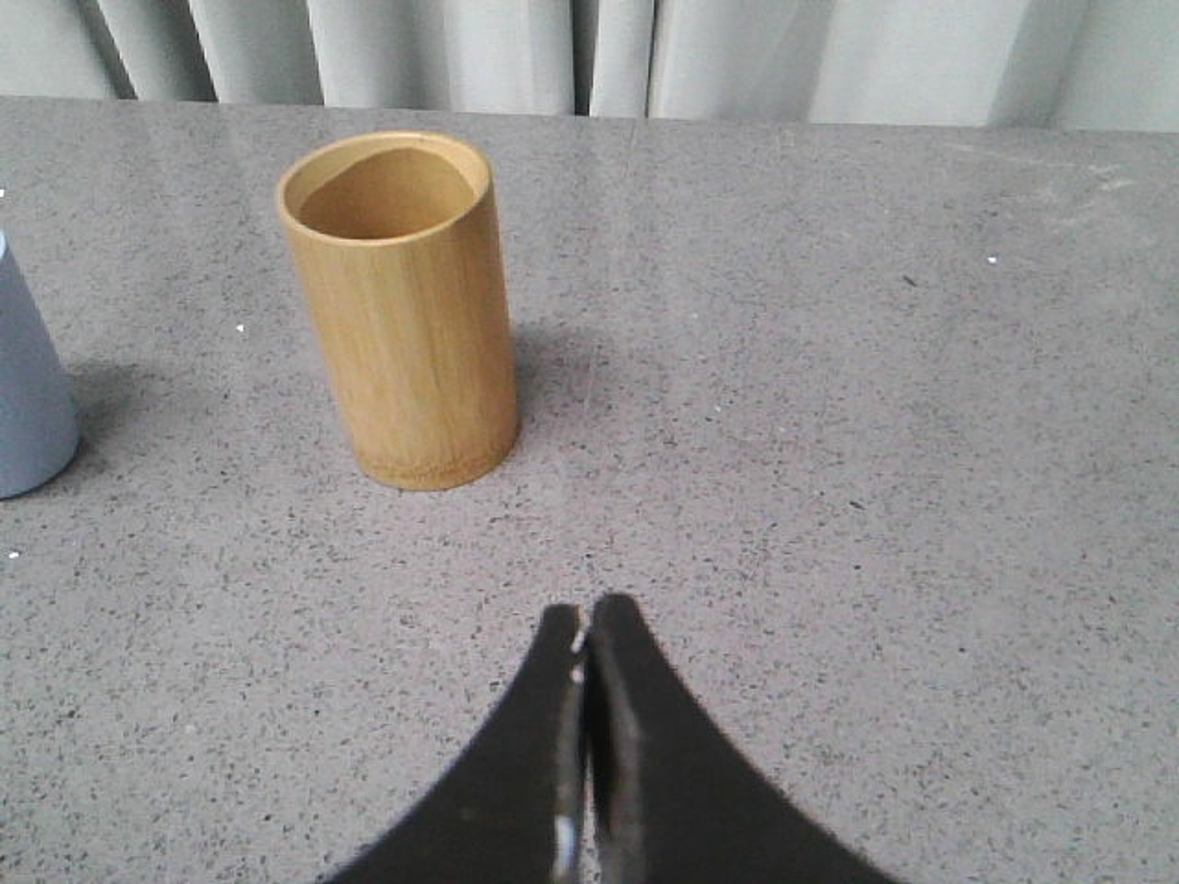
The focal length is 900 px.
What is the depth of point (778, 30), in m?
0.62
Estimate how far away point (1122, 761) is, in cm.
30.3
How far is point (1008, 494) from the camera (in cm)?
38.8
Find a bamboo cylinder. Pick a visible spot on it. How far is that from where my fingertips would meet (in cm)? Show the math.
Where the fingertips would meet: at (606, 669), depth ~ 11.7 cm
Bamboo cylinder: at (387, 212), depth ~ 37.5 cm
Ahead = object depth - fingertip depth = 37.5 - 11.7 = 25.8 cm
Right of the fingertips ~ -8.4 cm
Down from the fingertips ~ -11.8 cm
Distance = sqrt(ahead**2 + right**2 + down**2) = sqrt(25.8**2 + (-8.4)**2 + (-11.8)**2) = 29.6 cm
